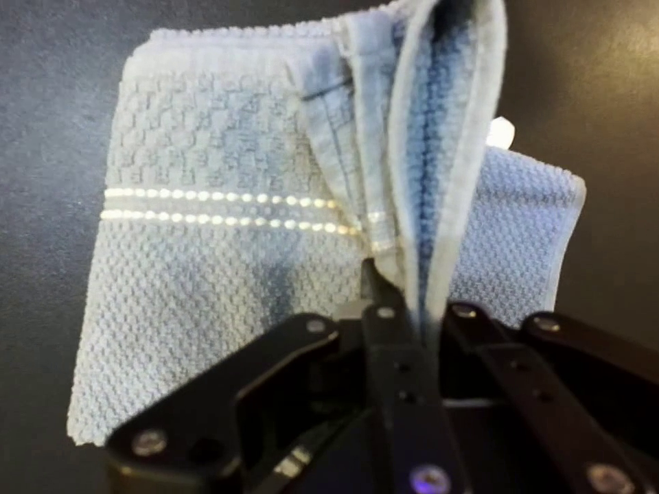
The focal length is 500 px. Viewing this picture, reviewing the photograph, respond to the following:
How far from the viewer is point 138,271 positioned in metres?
0.169

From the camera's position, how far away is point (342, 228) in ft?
0.558

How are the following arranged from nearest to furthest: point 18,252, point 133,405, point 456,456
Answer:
point 456,456 → point 133,405 → point 18,252

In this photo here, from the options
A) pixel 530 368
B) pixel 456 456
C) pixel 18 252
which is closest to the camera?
pixel 456 456

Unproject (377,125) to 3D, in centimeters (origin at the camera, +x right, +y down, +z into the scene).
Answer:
(1.4, -3.6, 15.1)

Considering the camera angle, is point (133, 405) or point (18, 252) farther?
point (18, 252)

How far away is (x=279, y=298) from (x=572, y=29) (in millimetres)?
241

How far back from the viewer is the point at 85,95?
22.9cm

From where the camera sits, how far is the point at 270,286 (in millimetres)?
173

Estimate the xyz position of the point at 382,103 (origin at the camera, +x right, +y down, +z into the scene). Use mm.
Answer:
(16, -43, 151)

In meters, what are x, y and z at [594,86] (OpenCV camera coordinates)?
(0.151, -0.091, 0.294)

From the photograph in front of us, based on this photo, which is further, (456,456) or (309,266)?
(309,266)

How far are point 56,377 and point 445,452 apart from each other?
0.213 meters

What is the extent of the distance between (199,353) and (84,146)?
0.121m

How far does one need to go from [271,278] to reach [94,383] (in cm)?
7.1

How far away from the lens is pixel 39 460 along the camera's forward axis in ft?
0.744

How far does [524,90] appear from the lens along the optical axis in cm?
28.6

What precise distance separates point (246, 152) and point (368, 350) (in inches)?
3.55

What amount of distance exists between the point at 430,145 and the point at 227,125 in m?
0.068

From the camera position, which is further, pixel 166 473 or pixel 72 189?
pixel 72 189

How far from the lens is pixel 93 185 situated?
231 mm

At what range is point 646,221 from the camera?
0.299 meters

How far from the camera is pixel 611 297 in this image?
0.294m
